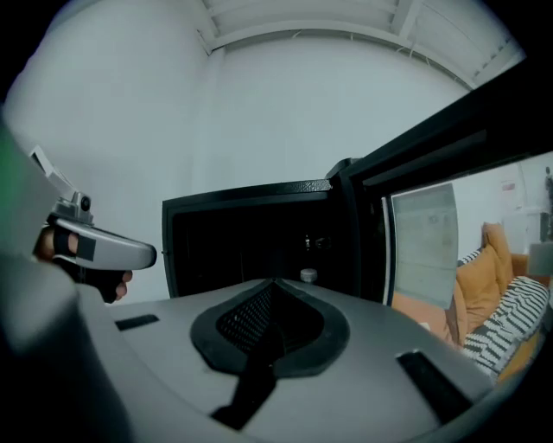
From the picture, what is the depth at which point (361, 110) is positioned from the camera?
49.7 cm

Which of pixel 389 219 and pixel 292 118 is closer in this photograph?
pixel 389 219

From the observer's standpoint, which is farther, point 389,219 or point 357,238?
point 357,238

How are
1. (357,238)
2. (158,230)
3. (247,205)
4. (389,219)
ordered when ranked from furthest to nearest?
(158,230) → (247,205) → (357,238) → (389,219)

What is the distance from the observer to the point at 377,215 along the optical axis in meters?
0.121

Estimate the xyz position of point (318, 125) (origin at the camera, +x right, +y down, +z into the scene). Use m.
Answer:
(0.203, -0.444, 0.532)

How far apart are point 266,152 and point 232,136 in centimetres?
21.7

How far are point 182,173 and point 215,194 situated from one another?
0.584m

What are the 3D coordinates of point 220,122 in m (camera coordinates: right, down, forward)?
(-0.312, -0.537, 0.606)

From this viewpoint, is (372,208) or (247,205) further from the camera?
(247,205)

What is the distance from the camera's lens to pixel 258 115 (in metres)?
0.577

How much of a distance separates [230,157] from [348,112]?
2.124 feet

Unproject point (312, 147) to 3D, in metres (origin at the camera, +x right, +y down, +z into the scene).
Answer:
(0.163, -0.315, 0.533)

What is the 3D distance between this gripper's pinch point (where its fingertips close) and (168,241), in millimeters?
243

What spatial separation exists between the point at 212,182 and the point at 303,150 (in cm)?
45.8

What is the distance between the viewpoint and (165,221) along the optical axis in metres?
0.227

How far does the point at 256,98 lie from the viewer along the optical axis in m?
0.588

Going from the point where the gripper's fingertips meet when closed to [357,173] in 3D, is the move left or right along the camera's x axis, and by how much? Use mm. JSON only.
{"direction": "right", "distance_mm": 99}

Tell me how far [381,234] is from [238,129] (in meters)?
0.739

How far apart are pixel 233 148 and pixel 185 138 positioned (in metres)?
0.356

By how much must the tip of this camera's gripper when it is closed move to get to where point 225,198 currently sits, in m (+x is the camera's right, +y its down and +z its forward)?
(-0.079, -0.085, 0.104)

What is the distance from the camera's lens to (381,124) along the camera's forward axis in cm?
47.8

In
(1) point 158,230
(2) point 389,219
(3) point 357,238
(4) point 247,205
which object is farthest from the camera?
(1) point 158,230

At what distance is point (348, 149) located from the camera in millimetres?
506

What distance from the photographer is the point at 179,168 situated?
59.7cm

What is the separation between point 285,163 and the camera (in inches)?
21.59
